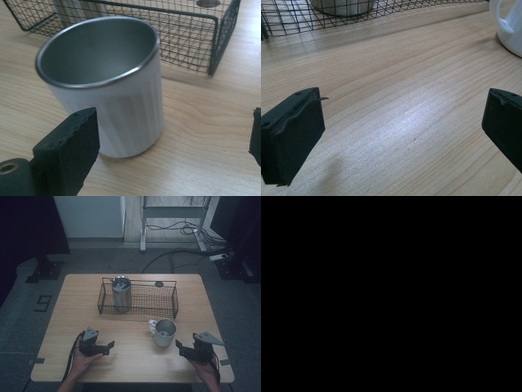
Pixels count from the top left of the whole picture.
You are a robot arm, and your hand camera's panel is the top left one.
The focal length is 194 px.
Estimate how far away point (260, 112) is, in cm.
8.7
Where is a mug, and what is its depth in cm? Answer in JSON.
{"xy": [112, 102], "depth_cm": 12.2}
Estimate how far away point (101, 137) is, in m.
0.15
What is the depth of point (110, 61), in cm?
18.8
